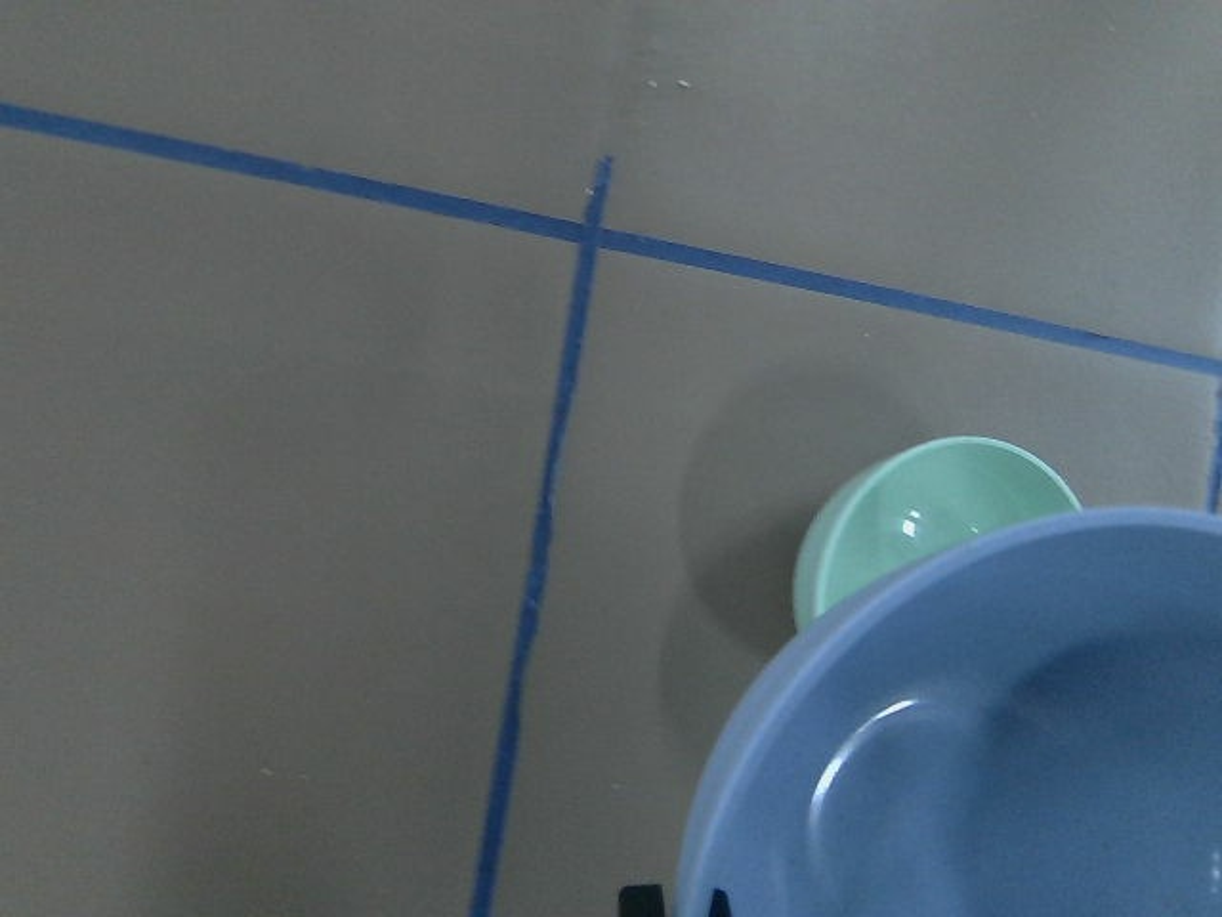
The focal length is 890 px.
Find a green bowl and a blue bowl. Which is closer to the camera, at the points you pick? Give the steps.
Green bowl: pixel (957, 488), depth: about 43.5 cm
Blue bowl: pixel (986, 740), depth: about 20.8 cm
Comparison: 20.8 < 43.5
Closer: blue bowl
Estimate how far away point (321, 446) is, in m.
0.403
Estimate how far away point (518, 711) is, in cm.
42.3
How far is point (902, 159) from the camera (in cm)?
47.6
